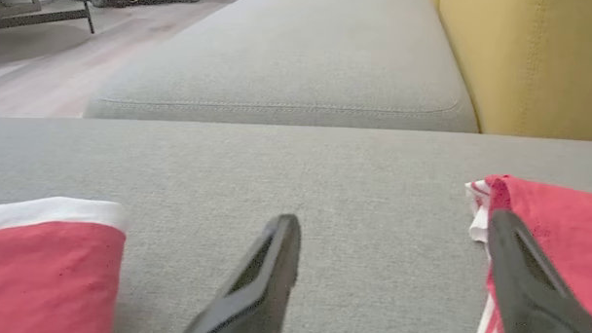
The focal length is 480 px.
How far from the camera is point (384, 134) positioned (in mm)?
463

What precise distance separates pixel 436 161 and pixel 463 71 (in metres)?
0.507

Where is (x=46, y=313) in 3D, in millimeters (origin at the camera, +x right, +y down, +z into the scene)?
(-98, 59, 207)

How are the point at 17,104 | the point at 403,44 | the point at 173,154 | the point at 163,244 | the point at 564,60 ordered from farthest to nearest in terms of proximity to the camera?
the point at 17,104, the point at 403,44, the point at 564,60, the point at 173,154, the point at 163,244

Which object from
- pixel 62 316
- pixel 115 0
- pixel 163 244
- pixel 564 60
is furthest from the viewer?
pixel 115 0

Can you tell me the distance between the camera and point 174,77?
71.8 centimetres

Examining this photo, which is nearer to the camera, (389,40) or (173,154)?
(173,154)

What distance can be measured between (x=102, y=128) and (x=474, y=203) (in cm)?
35.8

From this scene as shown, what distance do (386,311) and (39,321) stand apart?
0.149 m

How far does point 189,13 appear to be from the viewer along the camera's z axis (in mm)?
3069

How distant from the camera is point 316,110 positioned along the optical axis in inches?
25.24

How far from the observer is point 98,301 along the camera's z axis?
217 mm

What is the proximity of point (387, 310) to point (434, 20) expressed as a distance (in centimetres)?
95.9

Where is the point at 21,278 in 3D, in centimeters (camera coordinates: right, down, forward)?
(-11.0, 4.6, 21.5)

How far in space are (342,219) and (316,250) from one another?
35mm

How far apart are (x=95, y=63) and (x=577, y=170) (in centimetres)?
205.7

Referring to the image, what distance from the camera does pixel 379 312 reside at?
0.239m

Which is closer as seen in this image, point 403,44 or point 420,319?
point 420,319

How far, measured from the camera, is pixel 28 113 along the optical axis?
1.639 metres

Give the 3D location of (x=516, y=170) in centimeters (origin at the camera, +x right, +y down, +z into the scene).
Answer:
(17.8, 0.3, 36.7)

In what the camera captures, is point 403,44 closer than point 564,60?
No

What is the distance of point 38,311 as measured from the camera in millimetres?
207

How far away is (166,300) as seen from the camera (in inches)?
10.26
